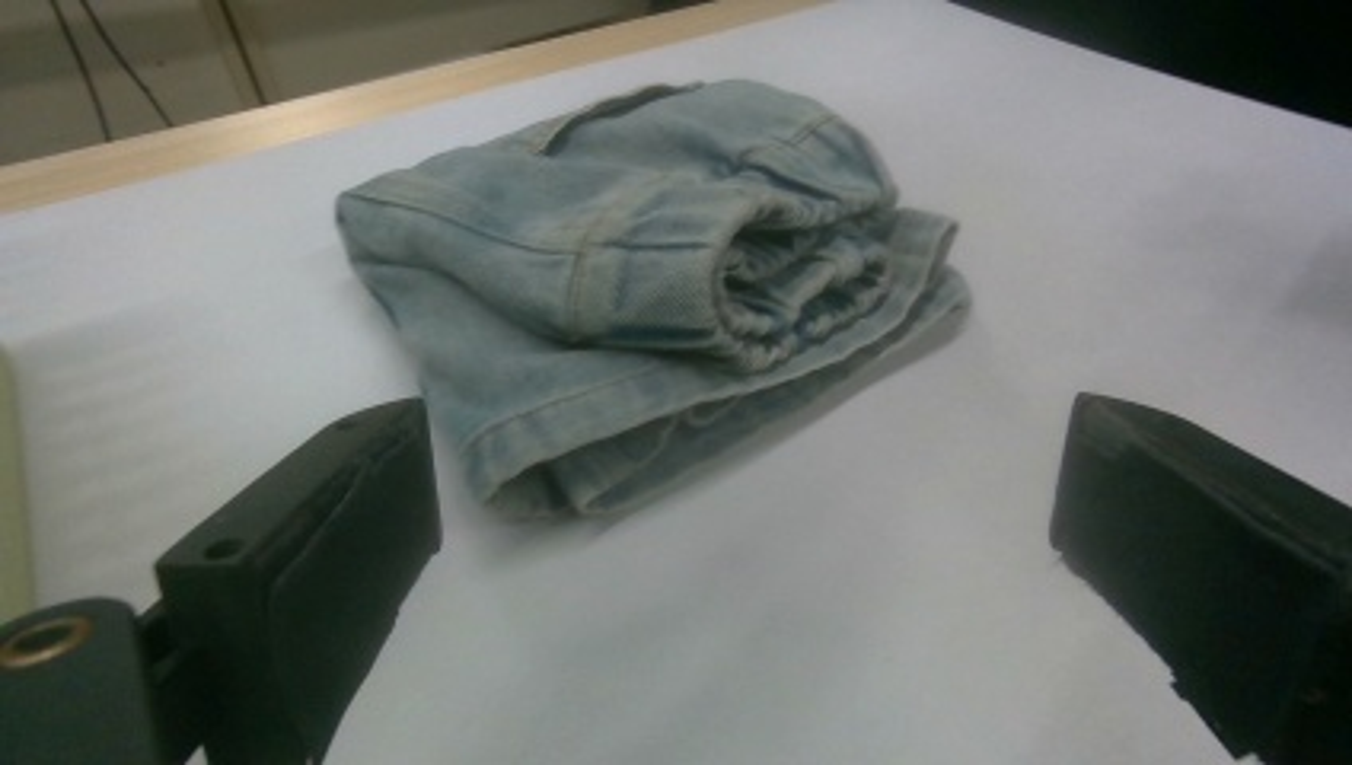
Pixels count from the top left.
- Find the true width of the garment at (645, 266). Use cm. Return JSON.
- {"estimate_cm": 18.1}
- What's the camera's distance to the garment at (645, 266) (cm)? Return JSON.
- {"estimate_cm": 19.5}
